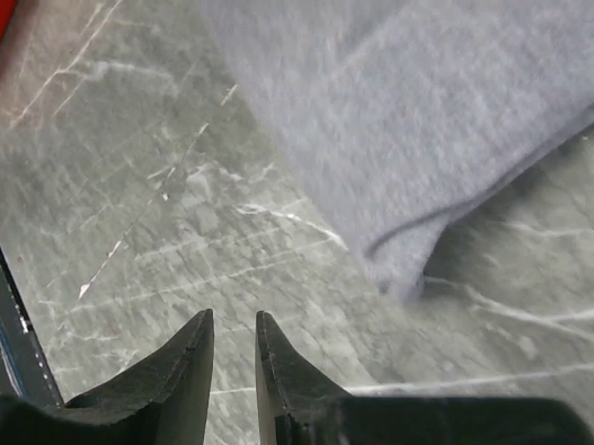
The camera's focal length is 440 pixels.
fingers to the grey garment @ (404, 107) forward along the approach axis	0.096 m
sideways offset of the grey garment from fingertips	Right by 0.072 m
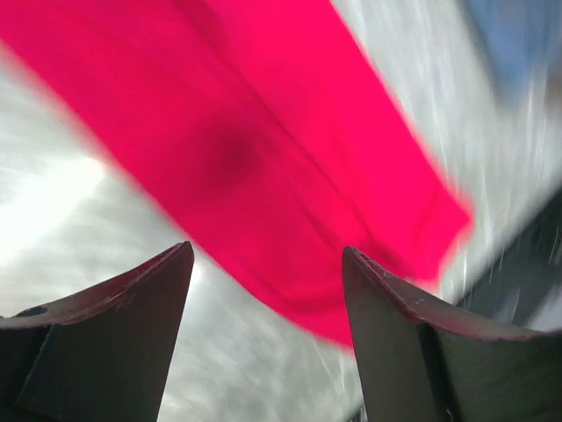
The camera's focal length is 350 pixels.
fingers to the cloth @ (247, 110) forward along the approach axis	0.149 m
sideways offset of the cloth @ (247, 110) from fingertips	Left by 0.021 m
